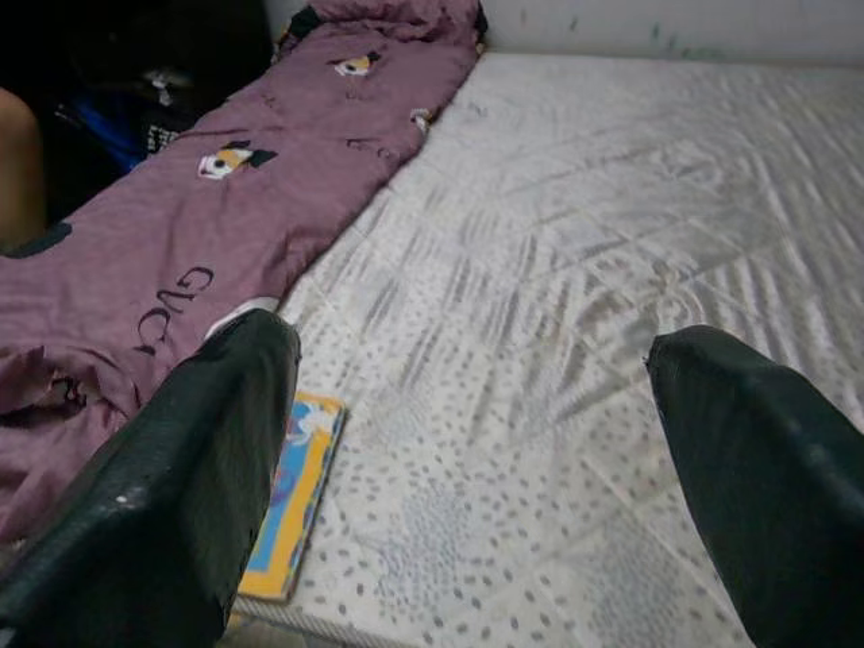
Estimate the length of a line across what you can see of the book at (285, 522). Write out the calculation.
Actual size ~ 18.4 cm
Edge pixels: (264, 598), (322, 397)
Size in the image = sqrt((322 - 264)**2 + (598 - 397)**2) = 209 px
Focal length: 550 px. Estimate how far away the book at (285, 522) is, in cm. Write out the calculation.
Depth = focal length * actual size / size in the image = 550 * 18.4 / 209 = 48.4 cm
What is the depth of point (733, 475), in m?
0.08
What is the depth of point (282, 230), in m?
0.72
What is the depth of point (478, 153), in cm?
93.9
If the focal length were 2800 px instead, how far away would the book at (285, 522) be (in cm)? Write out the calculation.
Depth = focal length * actual size / size in the image = 2800 * 18.4 / 209 = 246.5 cm
